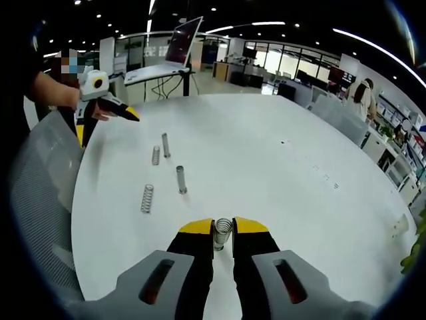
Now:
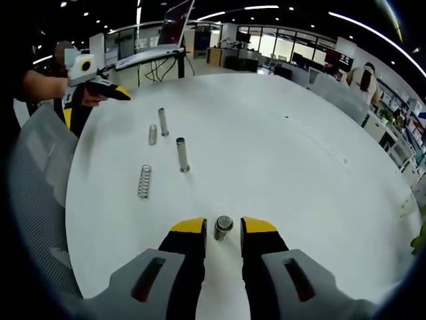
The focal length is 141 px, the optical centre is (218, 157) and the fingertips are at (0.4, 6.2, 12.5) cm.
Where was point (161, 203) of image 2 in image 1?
[161, 218]
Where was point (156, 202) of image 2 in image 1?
[157, 217]
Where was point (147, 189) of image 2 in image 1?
[149, 205]
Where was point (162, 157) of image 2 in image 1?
[164, 177]
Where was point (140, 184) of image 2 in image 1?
[143, 201]
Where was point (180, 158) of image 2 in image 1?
[179, 181]
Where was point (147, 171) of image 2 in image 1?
[150, 190]
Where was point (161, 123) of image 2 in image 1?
[164, 146]
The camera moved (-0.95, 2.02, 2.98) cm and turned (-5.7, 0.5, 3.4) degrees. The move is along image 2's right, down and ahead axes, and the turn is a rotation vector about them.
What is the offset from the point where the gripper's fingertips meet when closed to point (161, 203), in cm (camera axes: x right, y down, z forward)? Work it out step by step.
Match in image 1: (161, 218)
Lens distortion: too large to triangulate
Depth by eye ~ 17.2 cm
Right of the camera ~ -7.7 cm
Down from the camera ~ 6.1 cm
Offset = (right, down, depth) - fingertips = (-7.7, 6.1, 17.2) - (0.4, 6.2, 12.5) = (-8.1, -0.1, 4.7) cm
Between the fingers? no
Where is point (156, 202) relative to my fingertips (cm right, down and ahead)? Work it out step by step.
Match in image 1: (157, 217)
Lens distortion: too large to triangulate
Depth by eye ~ 17.2 cm
Right of the camera ~ -8.4 cm
Down from the camera ~ 6.1 cm
Offset = (right, down, depth) - fingertips = (-8.4, 6.1, 17.2) - (0.4, 6.2, 12.5) = (-8.8, -0.1, 4.7) cm
Between the fingers? no
